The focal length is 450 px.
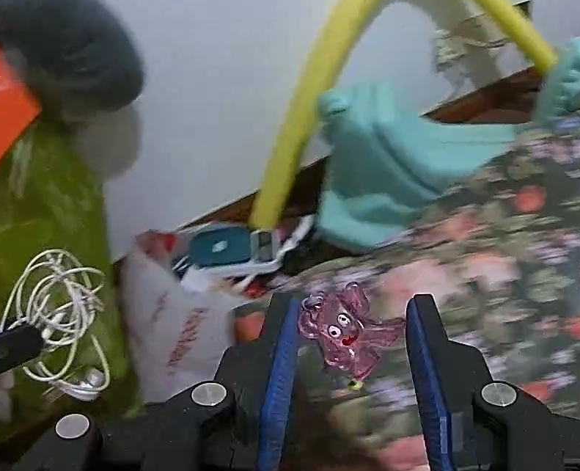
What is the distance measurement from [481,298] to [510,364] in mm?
54

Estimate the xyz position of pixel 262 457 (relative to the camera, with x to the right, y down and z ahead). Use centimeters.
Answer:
(-0.6, 3.9, 7.3)

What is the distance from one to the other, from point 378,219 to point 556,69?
0.42 metres

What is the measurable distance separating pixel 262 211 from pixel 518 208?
28.00 inches

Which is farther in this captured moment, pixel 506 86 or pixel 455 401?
pixel 506 86

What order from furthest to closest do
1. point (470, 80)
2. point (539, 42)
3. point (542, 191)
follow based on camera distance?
point (470, 80) > point (539, 42) > point (542, 191)

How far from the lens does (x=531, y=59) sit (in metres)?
0.89

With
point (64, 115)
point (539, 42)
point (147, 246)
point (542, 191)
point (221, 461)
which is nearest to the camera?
point (221, 461)

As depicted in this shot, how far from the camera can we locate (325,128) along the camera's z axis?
0.79 meters

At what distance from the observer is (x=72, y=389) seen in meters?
0.49

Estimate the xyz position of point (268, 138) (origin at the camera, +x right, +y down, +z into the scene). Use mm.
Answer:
(-47, -205, 949)

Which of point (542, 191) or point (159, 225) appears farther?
point (159, 225)

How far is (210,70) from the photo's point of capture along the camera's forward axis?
0.80 metres

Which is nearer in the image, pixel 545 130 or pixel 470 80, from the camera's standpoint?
pixel 545 130

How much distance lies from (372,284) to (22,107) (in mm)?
339

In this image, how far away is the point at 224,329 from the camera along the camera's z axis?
31.03 inches

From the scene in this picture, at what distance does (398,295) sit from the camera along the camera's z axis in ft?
1.06

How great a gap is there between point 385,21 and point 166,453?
926mm

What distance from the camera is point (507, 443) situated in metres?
0.06

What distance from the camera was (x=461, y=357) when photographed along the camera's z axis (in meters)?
0.09

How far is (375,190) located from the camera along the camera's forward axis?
0.81m

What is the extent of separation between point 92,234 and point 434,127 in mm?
615

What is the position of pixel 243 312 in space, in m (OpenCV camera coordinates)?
(-0.037, 0.060, 0.350)
